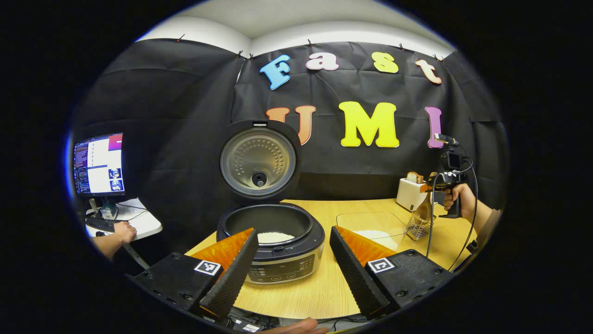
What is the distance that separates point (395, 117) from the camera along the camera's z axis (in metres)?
0.585

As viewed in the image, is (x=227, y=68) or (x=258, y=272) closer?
(x=258, y=272)

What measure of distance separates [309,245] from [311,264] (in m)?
0.048

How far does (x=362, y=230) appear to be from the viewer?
1.336 ft

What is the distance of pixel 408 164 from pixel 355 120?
1.294 ft

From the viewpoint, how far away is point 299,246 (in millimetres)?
191

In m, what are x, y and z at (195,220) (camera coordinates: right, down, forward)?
(-0.629, 0.370, 0.710)

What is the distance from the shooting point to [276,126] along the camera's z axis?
0.301 meters

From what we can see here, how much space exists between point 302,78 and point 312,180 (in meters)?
0.702

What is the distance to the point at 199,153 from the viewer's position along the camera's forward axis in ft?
2.407

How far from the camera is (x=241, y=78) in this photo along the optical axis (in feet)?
2.759

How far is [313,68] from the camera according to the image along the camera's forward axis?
70.1 cm

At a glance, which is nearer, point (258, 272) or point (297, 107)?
point (258, 272)

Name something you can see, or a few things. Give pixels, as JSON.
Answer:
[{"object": "black rice cooker", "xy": [273, 241]}]

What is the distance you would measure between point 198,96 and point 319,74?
75.3cm

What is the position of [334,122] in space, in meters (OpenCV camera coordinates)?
(0.200, -0.273, 0.713)

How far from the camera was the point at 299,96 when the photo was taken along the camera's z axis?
0.767m

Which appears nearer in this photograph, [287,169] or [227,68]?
[287,169]
